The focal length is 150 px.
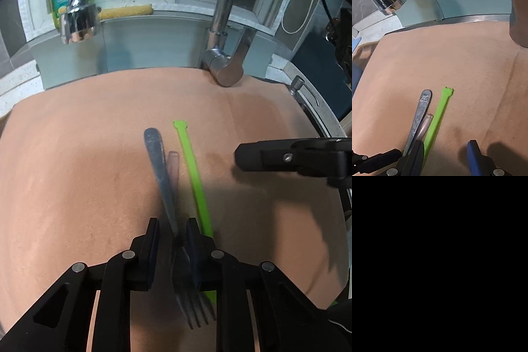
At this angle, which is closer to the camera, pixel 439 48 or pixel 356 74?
pixel 439 48

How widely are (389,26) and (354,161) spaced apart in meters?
0.429

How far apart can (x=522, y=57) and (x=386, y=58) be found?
26.3 cm

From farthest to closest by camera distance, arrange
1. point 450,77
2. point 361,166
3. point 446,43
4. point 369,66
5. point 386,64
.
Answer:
1. point 369,66
2. point 386,64
3. point 446,43
4. point 450,77
5. point 361,166

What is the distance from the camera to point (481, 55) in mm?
184

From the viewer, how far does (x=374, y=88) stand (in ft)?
0.925

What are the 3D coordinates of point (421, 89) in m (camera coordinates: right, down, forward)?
(-0.027, 0.002, 0.210)

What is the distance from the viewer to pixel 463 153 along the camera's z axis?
0.470ft

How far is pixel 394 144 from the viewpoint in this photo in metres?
0.195

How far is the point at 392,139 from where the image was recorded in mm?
200

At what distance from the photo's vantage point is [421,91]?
0.683ft

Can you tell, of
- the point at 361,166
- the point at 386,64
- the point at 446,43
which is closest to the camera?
the point at 361,166

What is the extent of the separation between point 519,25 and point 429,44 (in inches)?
6.07

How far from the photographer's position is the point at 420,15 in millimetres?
330

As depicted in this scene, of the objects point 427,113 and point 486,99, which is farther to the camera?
point 427,113

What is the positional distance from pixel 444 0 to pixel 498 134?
0.877 ft

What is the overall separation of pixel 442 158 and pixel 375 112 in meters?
0.155

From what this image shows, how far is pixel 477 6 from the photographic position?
0.249 metres

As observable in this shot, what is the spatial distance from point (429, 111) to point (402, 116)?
4.8 centimetres

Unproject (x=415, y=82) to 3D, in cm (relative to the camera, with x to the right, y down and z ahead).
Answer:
(-3.6, -0.9, 22.2)

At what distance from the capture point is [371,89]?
0.289 metres

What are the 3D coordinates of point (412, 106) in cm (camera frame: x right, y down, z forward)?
(-3.8, 2.6, 20.5)

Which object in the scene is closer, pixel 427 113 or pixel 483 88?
pixel 483 88
